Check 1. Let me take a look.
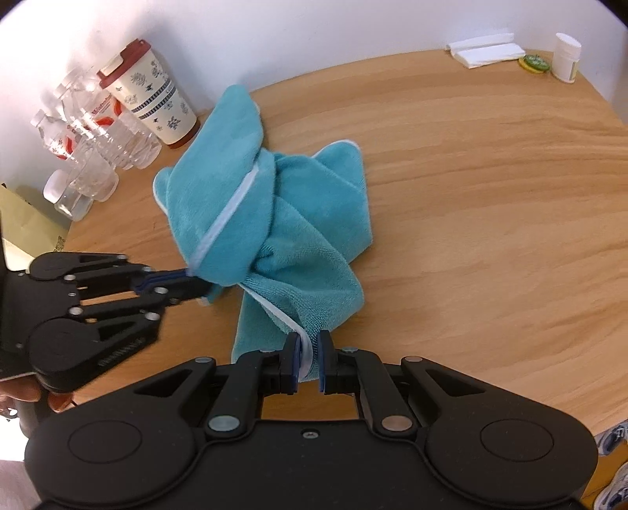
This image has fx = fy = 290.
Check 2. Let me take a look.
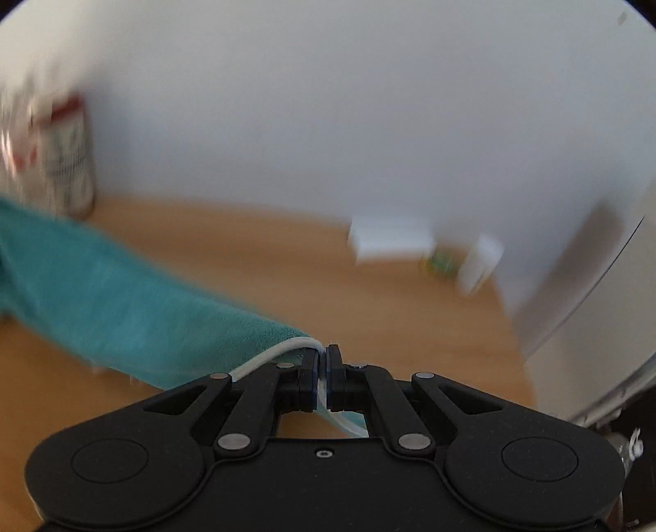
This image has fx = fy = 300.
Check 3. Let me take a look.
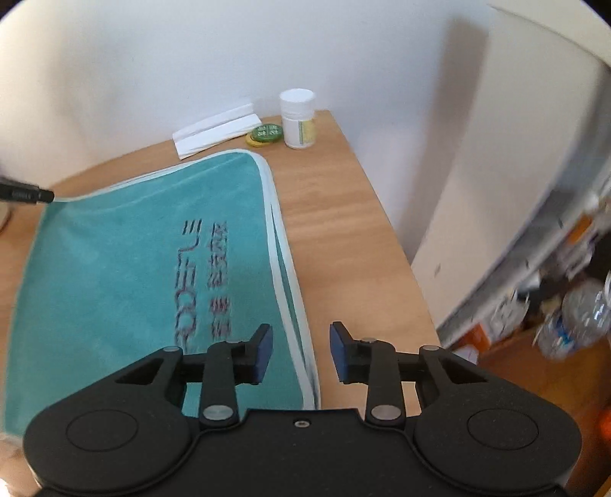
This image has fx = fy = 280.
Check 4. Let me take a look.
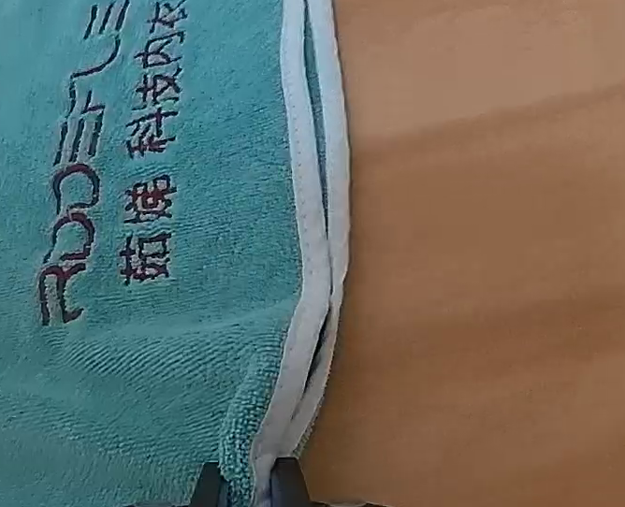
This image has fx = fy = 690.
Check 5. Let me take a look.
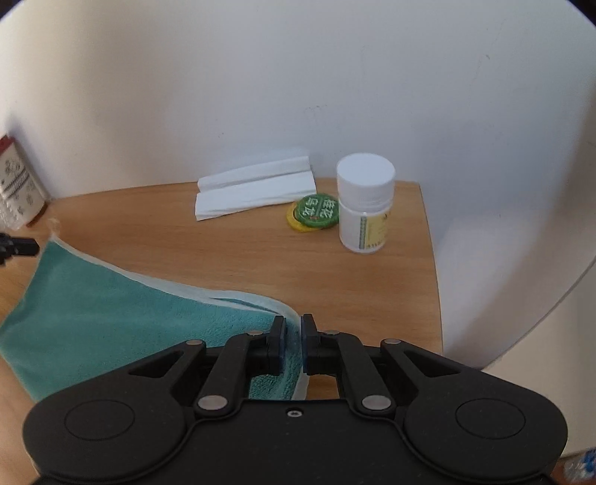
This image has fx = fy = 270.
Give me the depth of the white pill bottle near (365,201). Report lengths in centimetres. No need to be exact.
16 cm
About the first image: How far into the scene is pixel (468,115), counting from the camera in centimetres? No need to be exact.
24 cm
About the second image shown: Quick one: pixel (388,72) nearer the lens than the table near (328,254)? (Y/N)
Y
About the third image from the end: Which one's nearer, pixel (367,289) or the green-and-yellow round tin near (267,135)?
Pixel (367,289)
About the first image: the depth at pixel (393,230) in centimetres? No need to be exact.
23 cm
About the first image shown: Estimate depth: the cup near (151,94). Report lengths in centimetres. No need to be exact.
30 cm
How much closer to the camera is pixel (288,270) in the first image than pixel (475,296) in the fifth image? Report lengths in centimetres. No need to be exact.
15 cm
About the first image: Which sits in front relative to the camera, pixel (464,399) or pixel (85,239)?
Pixel (464,399)
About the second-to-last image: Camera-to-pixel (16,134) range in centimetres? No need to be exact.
24 cm
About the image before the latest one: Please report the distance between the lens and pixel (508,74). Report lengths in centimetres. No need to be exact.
20 cm
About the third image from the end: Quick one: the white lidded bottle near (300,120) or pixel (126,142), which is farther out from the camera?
Pixel (126,142)
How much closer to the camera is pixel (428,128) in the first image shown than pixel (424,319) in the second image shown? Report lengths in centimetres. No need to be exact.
7 cm
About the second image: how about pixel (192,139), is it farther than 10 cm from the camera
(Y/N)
Y
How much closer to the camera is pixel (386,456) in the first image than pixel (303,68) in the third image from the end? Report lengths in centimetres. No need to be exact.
28 cm
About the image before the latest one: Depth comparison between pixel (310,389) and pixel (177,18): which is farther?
Pixel (177,18)
